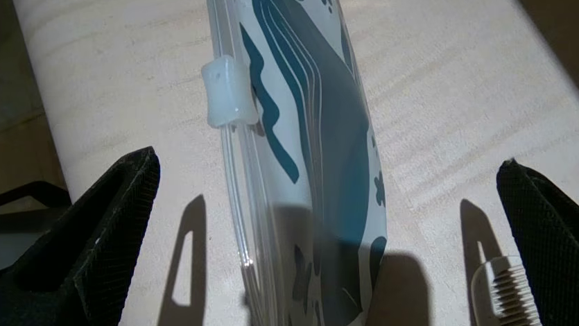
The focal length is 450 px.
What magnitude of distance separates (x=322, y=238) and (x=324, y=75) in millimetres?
47

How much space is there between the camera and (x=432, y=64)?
185mm

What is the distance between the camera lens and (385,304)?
0.525 ft

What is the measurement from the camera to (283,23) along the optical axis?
0.114 meters

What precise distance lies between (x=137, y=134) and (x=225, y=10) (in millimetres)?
107

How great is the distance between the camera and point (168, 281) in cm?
17.0

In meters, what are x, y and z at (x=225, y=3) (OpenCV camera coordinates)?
(-0.014, -0.034, 0.096)

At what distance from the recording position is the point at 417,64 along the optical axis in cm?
18.6

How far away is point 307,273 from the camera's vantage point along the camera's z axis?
9.5 centimetres

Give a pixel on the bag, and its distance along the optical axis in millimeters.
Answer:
(325,159), 117 millimeters

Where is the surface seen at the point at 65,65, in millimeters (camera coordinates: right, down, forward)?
(-101, -44, 202)

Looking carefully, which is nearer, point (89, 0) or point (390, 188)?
point (390, 188)

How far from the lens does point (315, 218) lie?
0.103 meters

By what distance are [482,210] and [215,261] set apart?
0.103 meters

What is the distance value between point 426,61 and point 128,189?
0.138 m

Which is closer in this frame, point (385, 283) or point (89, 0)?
point (385, 283)

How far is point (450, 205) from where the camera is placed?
6.62 inches
